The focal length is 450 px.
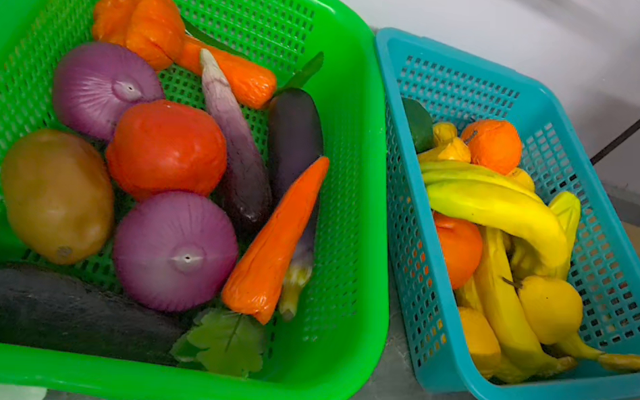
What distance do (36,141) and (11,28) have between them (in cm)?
6.5

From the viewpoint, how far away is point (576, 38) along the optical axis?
517mm

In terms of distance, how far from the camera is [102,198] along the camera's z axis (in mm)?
312

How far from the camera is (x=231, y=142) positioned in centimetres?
38.8

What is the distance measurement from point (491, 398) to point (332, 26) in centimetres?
35.0

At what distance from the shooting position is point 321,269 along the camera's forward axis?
1.190ft

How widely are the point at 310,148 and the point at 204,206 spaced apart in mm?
118

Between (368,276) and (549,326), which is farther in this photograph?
(549,326)

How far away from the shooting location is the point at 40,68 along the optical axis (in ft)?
1.132

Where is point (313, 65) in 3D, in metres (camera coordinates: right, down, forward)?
(-0.002, -0.118, 0.436)

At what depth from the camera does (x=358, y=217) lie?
0.338 m

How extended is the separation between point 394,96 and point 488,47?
0.671ft

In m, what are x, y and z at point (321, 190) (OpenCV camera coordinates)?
(0.005, -0.008, 0.411)

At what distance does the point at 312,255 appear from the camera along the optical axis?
37.0 centimetres

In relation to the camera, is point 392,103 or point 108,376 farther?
point 392,103

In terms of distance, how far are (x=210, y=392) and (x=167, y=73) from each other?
12.23 inches

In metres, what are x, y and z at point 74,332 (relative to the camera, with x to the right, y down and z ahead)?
(-0.135, 0.070, 0.280)

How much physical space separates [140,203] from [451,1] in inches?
14.65

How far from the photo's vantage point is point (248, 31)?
47.5cm

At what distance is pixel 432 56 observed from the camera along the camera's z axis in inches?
18.93

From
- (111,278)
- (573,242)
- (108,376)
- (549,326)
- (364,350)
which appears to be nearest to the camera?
(108,376)

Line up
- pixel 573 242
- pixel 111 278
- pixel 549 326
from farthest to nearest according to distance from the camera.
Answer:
1. pixel 573 242
2. pixel 549 326
3. pixel 111 278
